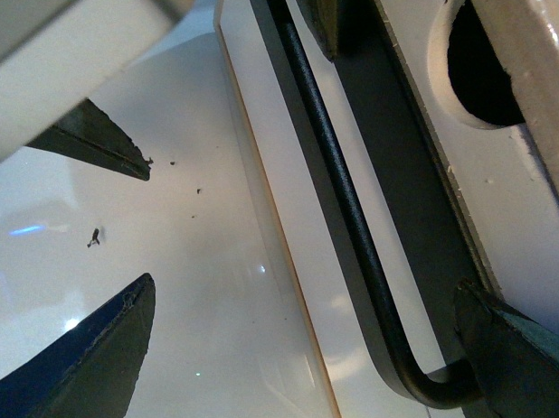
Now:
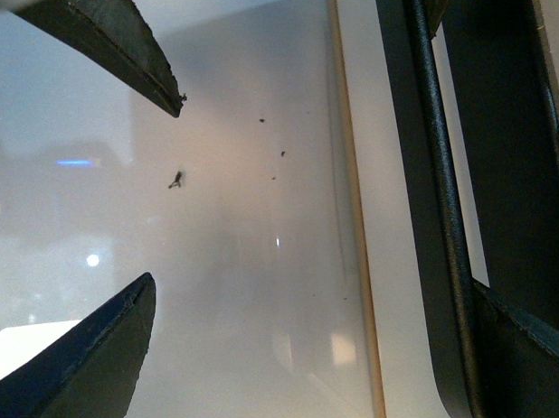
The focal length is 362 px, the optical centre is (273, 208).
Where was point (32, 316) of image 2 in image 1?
out of view
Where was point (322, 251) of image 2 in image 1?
[253, 277]
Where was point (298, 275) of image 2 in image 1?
[233, 306]
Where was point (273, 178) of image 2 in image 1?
[193, 216]
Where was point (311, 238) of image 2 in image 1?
[240, 267]
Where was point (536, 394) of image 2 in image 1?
on the gripper
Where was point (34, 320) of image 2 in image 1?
out of view
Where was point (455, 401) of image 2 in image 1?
on the gripper
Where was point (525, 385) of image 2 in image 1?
on the gripper
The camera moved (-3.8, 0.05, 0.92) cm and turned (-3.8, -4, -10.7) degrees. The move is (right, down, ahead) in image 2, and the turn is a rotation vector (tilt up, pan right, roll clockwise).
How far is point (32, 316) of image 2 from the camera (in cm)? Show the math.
Match in image 1: out of view, so can't triangulate
Estimated depth ~ 20.6 cm
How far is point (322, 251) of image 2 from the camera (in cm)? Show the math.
Match in image 1: (253, 277)
Lens distortion: small
With the camera's turn undone = (253, 277) rotated by (3.8, 4, 10.7) degrees = (268, 250)
Disparity in x = 268 - 322 = -54 px
Pixels from centre = 268 - 273 = -5 px
Depth = (focal length * move right - pixels from centre * move ahead) / disparity = (362 * (-3.8) - (-5) * 0.92) / (-54) = (-1375.6 - (-4.6)) / (-54) = -1371 / (-54) = 25.4 cm
